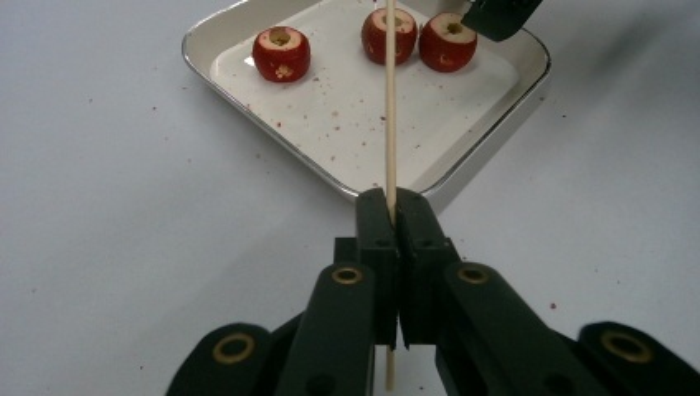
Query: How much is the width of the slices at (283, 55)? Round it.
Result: I'd estimate 3 cm.
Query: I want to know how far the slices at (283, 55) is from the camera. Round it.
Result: Estimated at 17 cm.
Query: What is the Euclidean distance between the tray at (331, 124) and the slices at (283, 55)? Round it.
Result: The distance is about 4 cm.
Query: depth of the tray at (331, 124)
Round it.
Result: I'd estimate 17 cm.
